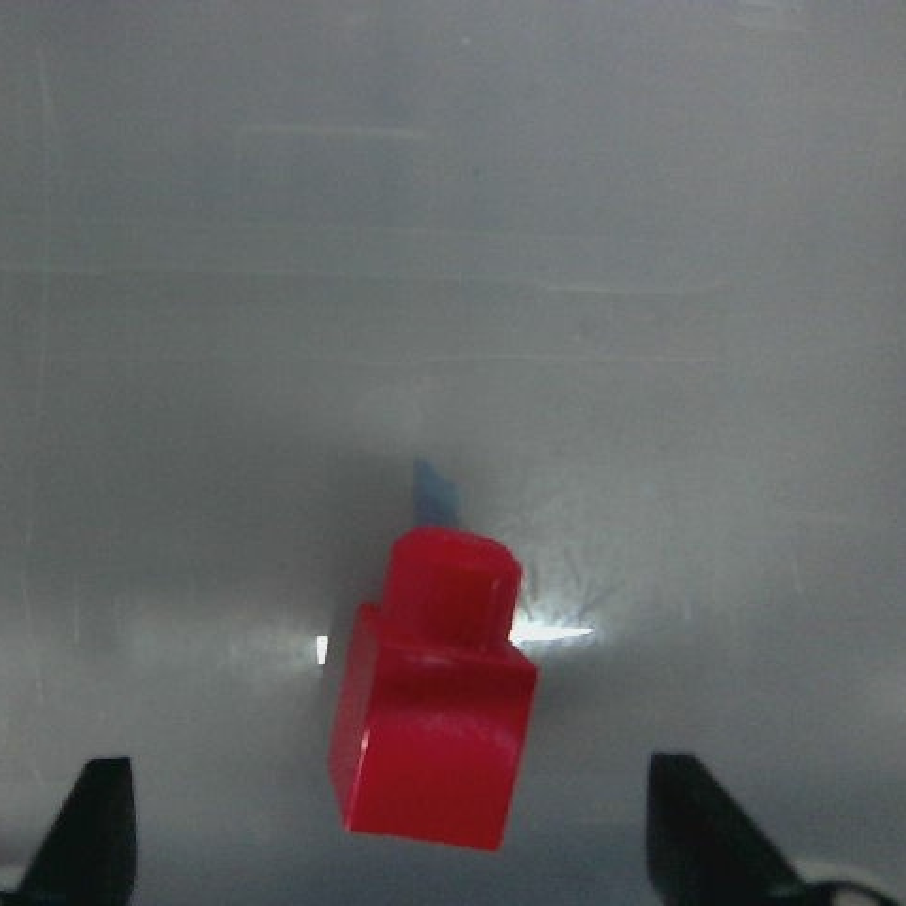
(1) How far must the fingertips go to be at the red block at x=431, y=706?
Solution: 1.4 centimeters
